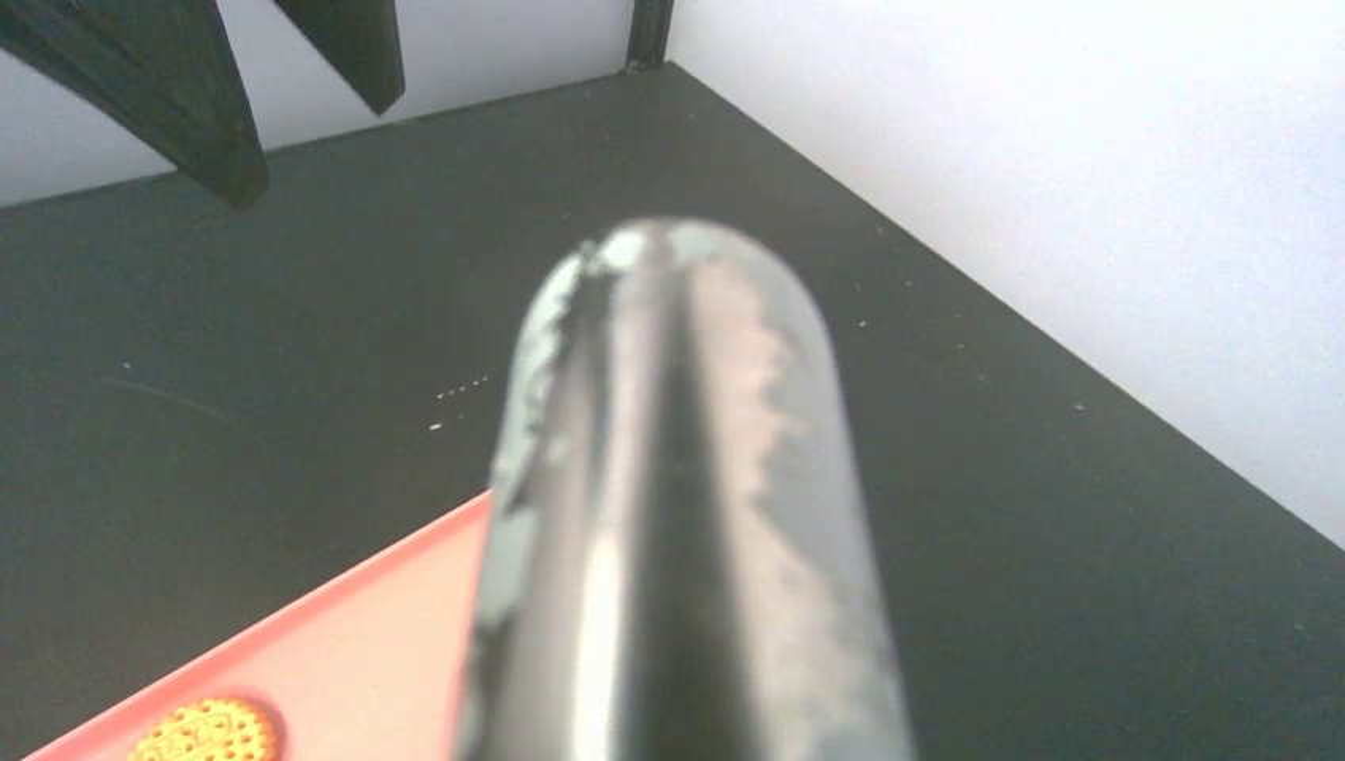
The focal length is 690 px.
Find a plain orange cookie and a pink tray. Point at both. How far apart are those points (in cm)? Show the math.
Plain orange cookie: at (216, 730), depth ≈ 24.6 cm
Pink tray: at (348, 661), depth ≈ 27.8 cm
Gap across the image ≈ 3.6 cm
Depth gap = 27.8 - 24.6 = 3.2 cm
Straight-line distance = sqrt(gap across the image^2 + depth gap^2) = sqrt(3.6^2 + 3.2^2) = 4.8 cm
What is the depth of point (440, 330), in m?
0.407
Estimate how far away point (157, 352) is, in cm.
36.4
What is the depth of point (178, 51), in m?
0.129
